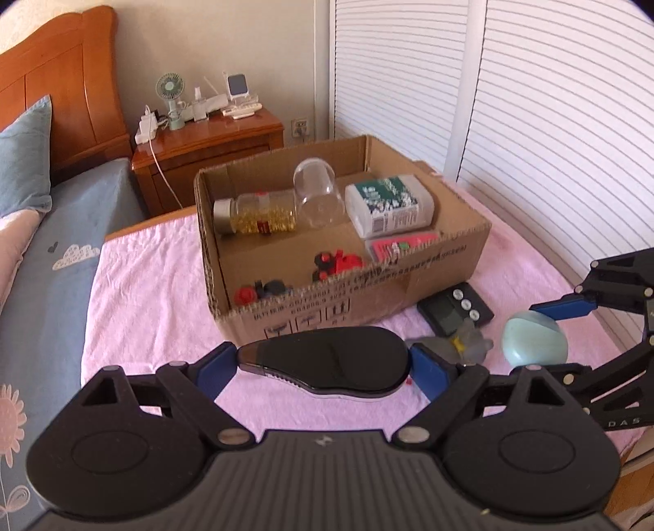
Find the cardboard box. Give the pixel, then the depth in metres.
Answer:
[429, 262], 0.242 metres

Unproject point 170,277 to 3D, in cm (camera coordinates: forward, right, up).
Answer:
(31.8, -17.5, -0.4)

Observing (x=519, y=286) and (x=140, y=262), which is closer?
(x=519, y=286)

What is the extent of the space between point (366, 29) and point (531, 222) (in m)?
0.812

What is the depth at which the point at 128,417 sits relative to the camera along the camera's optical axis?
57mm

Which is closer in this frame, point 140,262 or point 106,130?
point 140,262

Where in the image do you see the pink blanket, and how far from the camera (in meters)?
(143, 286), 0.308 meters

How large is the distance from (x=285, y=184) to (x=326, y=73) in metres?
1.021

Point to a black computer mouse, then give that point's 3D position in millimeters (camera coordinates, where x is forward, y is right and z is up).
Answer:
(327,362), at (133, 2, -39)

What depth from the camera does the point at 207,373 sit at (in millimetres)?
111

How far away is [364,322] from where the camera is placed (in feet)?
0.863

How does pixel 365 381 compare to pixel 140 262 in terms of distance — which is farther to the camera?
pixel 140 262

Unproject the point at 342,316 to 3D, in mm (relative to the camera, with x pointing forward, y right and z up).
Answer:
(241, 15, -34)

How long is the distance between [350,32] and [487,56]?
2.149 feet

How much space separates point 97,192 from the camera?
643 millimetres

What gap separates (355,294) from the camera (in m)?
0.229

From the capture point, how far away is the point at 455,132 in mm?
611

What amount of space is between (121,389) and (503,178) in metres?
0.687

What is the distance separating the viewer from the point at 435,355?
121 mm

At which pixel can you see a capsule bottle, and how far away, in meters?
[256, 213], 0.318 meters

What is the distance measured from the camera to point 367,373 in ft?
0.419
